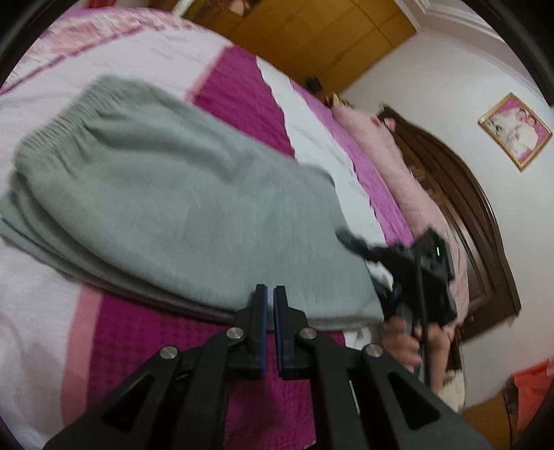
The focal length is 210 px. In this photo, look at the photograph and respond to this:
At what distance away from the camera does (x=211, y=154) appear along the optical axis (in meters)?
0.16

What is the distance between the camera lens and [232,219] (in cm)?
15.1

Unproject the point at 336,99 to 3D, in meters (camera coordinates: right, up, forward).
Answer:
(0.678, 1.360, 1.705)

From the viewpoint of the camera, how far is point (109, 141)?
98mm

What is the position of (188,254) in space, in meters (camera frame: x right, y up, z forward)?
(-0.044, -0.010, 0.113)

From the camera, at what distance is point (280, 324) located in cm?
8.8

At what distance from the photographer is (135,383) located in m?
0.05

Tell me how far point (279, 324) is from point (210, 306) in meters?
0.04

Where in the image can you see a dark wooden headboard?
(485, 225)

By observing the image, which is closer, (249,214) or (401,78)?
(249,214)

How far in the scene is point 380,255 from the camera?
0.21 meters

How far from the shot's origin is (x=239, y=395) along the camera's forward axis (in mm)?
94

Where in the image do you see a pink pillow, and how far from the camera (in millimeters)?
(398,166), 1009 millimeters

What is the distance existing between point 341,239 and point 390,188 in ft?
2.87

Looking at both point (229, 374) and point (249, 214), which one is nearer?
point (229, 374)

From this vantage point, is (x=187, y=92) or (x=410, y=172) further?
(x=410, y=172)

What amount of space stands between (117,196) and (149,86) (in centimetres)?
11.1

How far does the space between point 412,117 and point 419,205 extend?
134.8 cm

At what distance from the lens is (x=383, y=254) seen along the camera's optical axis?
0.21 meters
